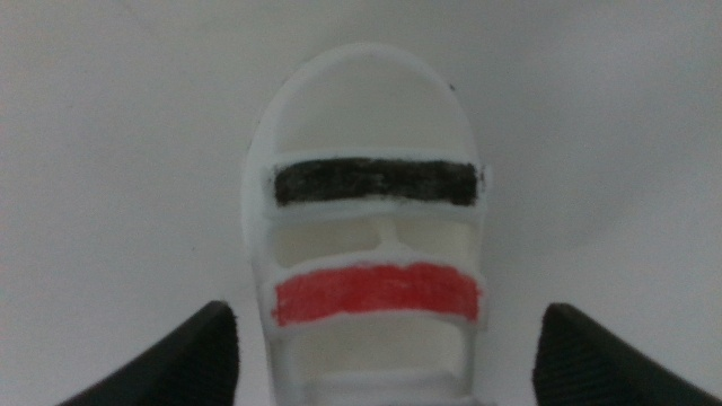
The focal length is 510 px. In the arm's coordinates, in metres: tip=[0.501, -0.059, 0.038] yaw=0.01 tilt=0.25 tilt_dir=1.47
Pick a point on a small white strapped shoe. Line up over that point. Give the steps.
Small white strapped shoe: at (367, 226)
Going straight down, the gripper lands at: (389, 337)
Gap right in the image ≈ -0.006 m
Gap up in the image ≈ 0.027 m
Image right, in the arm's axes = (cos(yaw), sin(yaw)) = (cos(0.01), sin(0.01)) = (1.000, 0.010)
Image up, in the arm's axes = (-sin(yaw), cos(yaw)) = (-0.010, 1.000)
Move = gap right × image right + gap up × image up = -0.006 × (1.000, 0.010) + 0.027 × (-0.010, 1.000) = (-0.006, 0.027) m
Target = tip + move = (0.501, -0.059) + (-0.006, 0.027) = (0.495, -0.032) m
Distance to move = √((-0.006)² + 0.027²) = 0.028 m
Lined up to begin with (within 0.02 m)? 0.028 ≥ 0.02, so no
